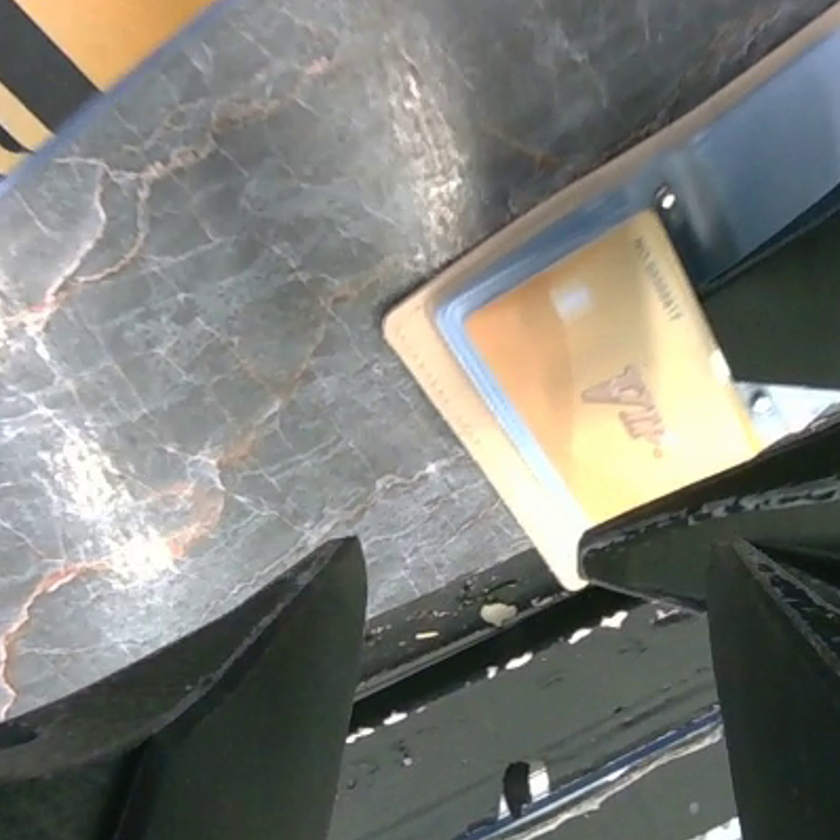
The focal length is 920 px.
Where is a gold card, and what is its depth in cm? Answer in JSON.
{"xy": [596, 345], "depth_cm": 24.2}
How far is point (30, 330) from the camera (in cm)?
20.3
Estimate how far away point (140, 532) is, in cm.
22.9
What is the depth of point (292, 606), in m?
0.11
